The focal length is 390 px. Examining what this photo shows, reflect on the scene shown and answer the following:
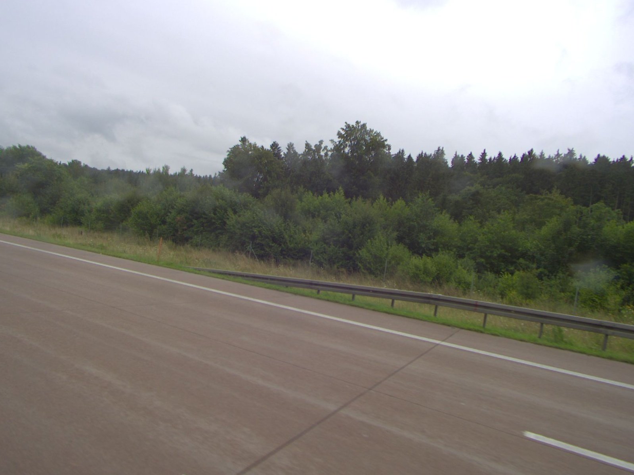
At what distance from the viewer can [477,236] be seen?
32668 mm

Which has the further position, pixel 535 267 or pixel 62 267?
pixel 535 267

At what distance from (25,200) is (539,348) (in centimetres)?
6527

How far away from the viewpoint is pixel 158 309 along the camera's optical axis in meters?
7.33

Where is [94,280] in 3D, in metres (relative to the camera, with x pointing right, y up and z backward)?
(-5.76, -1.08, -9.83)

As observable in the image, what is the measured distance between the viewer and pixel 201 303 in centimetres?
882

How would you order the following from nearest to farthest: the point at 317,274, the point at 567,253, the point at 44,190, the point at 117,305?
1. the point at 117,305
2. the point at 317,274
3. the point at 567,253
4. the point at 44,190

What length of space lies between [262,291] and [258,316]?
4.52m

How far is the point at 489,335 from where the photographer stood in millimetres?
10189

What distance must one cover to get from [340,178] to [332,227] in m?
34.1

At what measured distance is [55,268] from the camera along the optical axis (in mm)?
11117

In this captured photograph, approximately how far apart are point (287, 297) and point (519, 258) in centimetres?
2623

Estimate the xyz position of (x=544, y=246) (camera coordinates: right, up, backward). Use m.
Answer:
(17.14, -0.68, -30.34)

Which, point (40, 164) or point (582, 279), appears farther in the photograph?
point (40, 164)

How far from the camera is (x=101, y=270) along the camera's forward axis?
12225 millimetres

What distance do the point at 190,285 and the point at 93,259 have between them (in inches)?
244

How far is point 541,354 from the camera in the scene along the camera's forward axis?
8.32 m

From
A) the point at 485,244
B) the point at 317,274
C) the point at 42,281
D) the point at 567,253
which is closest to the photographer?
the point at 42,281

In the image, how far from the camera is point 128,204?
42.2 meters

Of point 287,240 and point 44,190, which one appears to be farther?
point 44,190

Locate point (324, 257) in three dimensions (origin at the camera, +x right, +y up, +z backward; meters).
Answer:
(0.50, -1.42, -28.53)

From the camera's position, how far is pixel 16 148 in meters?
63.3

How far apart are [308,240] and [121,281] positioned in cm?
2193
